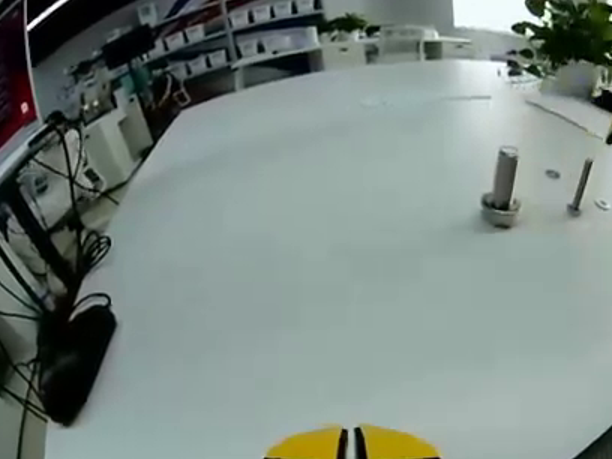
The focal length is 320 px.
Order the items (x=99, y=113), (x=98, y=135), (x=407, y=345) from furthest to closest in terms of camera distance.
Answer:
(x=99, y=113) → (x=98, y=135) → (x=407, y=345)

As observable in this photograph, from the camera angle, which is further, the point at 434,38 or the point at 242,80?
the point at 242,80

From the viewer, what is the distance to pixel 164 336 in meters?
0.218

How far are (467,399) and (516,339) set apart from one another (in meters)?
0.053

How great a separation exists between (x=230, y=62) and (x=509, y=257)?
16.667 feet

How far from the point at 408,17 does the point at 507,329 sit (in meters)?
4.761

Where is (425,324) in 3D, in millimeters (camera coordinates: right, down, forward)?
(74, 58, 180)

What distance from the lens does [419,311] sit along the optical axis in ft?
0.619

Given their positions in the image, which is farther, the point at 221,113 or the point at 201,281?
the point at 221,113

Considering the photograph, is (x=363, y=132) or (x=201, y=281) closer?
(x=201, y=281)

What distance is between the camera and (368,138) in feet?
1.406

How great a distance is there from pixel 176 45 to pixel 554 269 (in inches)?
214.25

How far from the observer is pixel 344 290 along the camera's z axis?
0.217 meters

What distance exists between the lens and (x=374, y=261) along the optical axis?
233 mm

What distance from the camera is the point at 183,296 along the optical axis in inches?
9.84

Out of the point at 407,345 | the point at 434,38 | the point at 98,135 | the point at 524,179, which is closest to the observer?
the point at 407,345

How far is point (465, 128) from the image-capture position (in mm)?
424

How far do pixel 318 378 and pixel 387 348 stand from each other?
0.045 metres

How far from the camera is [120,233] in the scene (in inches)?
14.91

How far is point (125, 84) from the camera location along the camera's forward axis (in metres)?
3.094

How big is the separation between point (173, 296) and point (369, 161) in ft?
0.856

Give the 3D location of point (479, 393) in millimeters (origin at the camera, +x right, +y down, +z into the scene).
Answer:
(93, 86, 135)

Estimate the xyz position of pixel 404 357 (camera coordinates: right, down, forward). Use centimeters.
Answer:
(5.6, 7.3, 16.6)
